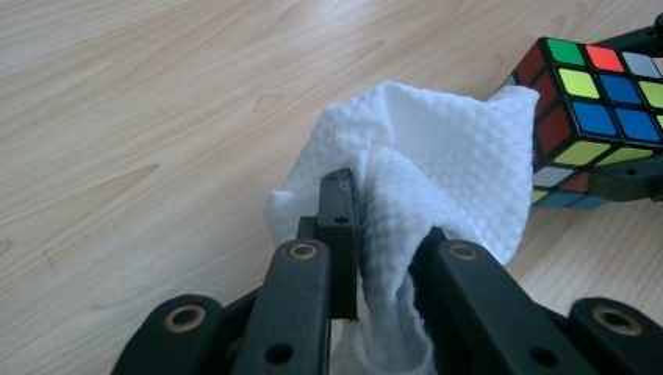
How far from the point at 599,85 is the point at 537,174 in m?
0.042

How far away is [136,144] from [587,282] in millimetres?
263

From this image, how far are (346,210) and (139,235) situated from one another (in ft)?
0.432

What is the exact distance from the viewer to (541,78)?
14.4cm

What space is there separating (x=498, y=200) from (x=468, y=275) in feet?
0.141

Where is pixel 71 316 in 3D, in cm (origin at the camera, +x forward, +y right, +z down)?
(14.8, -11.5, 5.7)

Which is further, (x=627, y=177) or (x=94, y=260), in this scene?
(x=94, y=260)

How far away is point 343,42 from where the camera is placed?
244 millimetres

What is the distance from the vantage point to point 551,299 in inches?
7.12

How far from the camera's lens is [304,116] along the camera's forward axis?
0.212 m

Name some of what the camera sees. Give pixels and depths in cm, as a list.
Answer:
- crumpled white embossed wet wipe (438, 155): 10.1 cm

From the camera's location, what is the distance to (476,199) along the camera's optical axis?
98 mm

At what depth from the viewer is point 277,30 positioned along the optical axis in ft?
0.792

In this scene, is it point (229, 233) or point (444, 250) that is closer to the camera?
point (444, 250)

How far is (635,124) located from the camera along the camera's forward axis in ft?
0.426

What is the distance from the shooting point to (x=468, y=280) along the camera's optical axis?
0.061 m

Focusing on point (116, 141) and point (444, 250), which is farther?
point (116, 141)

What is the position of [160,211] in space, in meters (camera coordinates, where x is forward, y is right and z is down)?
(0.174, -0.088, 0.012)
